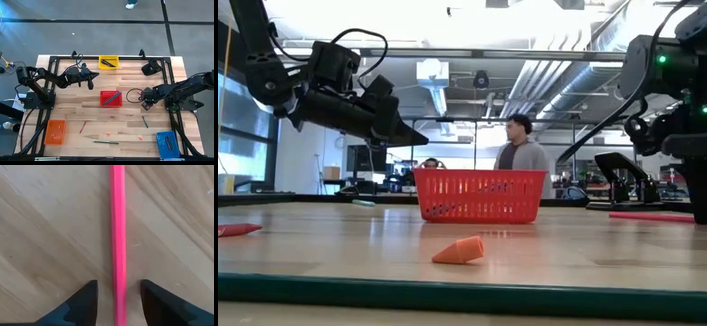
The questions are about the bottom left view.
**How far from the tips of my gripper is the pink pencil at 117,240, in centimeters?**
Approximately 3.2 cm

